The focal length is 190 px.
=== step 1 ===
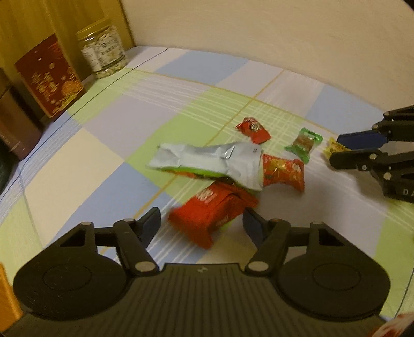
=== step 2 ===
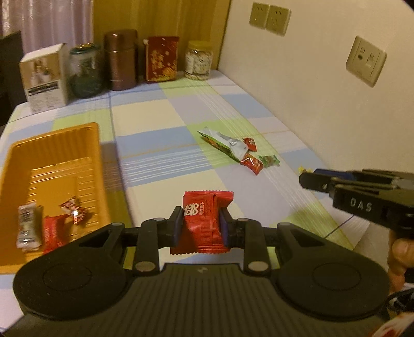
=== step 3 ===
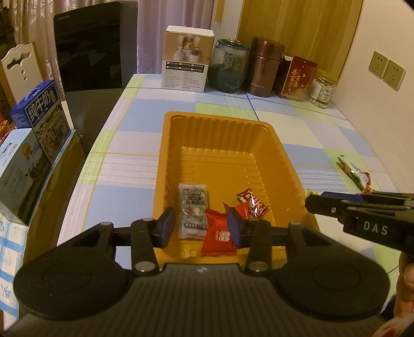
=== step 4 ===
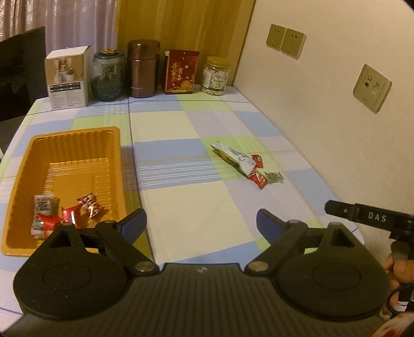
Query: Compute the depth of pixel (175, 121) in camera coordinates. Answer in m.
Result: approximately 0.548 m
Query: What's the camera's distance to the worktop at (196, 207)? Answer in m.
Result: approximately 0.349 m
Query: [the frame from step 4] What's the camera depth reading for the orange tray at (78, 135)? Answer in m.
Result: approximately 0.345 m
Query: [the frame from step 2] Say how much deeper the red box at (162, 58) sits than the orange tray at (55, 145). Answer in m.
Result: approximately 0.253 m
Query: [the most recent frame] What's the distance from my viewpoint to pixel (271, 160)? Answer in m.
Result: approximately 0.491 m
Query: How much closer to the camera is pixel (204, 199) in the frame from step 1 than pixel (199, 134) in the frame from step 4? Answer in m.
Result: 0.363 m
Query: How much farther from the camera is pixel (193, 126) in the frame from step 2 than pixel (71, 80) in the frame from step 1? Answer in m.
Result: 0.146 m
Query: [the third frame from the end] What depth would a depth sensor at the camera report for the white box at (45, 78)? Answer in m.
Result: approximately 0.375 m
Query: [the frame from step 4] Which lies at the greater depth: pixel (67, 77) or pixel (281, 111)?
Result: pixel (281, 111)
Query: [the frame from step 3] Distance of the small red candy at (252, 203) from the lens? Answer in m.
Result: approximately 0.292 m
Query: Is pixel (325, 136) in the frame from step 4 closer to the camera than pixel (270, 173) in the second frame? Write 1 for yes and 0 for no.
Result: 0
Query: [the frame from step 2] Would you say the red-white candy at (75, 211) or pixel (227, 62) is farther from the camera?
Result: pixel (227, 62)
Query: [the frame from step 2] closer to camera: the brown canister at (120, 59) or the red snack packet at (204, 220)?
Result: the red snack packet
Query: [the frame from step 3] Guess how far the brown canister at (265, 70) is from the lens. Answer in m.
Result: approximately 0.547 m
